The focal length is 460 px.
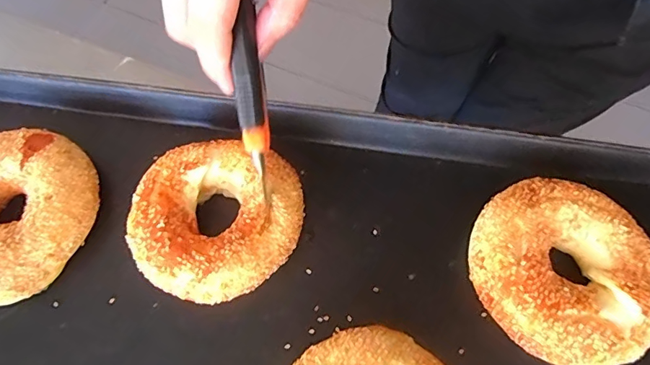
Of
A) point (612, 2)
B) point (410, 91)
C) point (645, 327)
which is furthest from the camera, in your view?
point (410, 91)

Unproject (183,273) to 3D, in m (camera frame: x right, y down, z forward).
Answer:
(-0.082, 0.052, 0.265)

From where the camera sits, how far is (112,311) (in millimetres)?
289

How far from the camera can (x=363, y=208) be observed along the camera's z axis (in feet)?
1.044

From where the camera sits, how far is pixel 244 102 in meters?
0.259

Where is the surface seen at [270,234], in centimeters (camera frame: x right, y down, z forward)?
(-3.4, 3.1, 27.9)

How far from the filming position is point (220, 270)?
0.265m

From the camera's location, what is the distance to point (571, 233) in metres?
0.285

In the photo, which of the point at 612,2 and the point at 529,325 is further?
the point at 612,2

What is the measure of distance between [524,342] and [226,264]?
175mm

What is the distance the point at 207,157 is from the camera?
29.3cm

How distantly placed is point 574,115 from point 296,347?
0.480 meters

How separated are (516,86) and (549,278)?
41.0 centimetres

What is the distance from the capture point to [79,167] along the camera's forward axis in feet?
0.997

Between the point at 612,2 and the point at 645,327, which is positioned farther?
the point at 612,2

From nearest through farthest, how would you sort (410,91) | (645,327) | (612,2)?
(645,327) → (612,2) → (410,91)

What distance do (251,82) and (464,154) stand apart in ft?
0.537

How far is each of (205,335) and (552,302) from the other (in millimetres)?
203

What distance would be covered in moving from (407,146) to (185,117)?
0.168 meters

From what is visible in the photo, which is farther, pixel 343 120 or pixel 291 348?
pixel 343 120

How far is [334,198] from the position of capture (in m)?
0.321

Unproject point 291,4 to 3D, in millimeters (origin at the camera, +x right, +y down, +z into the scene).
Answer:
(-19, -101, 252)

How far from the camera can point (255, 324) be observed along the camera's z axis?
28.8 cm
